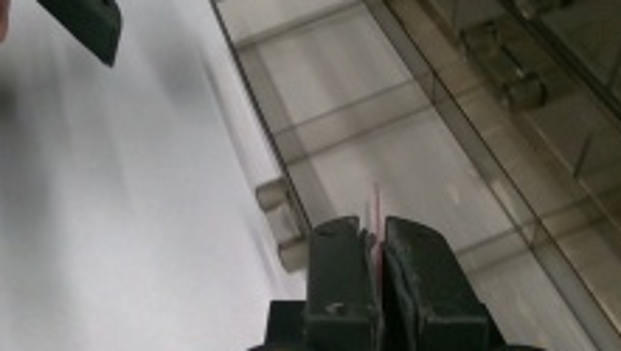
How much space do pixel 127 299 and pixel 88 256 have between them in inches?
1.04

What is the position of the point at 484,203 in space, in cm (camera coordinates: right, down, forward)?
(6.0, 1.0, 21.1)

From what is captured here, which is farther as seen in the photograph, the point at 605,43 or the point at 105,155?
the point at 105,155

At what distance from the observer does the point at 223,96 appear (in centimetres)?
26.6

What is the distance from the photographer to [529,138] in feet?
0.62

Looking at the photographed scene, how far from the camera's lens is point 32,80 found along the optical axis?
0.959 ft

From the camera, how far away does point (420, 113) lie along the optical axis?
0.793 feet

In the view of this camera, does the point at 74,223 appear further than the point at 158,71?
No

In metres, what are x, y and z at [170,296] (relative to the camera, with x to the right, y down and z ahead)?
(-0.048, 0.042, 0.208)

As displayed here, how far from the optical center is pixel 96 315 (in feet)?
0.68

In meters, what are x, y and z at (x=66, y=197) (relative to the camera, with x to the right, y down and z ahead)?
(-0.098, 0.009, 0.243)

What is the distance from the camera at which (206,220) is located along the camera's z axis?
0.23 m

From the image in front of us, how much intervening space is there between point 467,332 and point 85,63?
266 mm

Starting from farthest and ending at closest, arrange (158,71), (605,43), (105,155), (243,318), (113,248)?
(158,71)
(105,155)
(113,248)
(243,318)
(605,43)

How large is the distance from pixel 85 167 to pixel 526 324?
180 mm

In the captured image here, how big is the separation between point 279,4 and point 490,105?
105 millimetres

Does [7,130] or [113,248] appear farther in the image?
[7,130]

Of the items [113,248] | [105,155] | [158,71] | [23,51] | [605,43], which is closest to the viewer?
[605,43]

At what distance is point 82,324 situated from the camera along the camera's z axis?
206 millimetres

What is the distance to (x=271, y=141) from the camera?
8.07 inches

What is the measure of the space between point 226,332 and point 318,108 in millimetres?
101

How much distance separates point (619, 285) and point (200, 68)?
191 mm

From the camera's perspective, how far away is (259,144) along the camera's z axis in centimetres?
24.6
